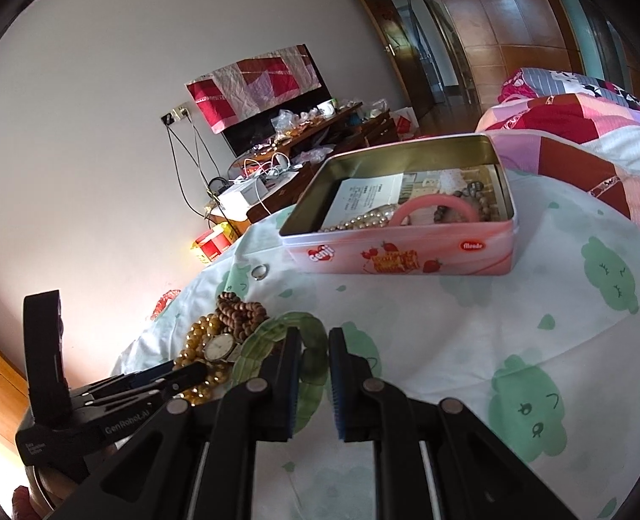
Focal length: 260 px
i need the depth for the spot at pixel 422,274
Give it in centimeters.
~18.8 cm
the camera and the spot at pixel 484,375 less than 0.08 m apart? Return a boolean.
False
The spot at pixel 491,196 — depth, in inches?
~8.0 in
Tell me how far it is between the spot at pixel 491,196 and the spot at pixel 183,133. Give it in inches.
~59.1 in
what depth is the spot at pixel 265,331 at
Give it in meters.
~0.132 m
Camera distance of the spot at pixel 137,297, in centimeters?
~119.7 cm
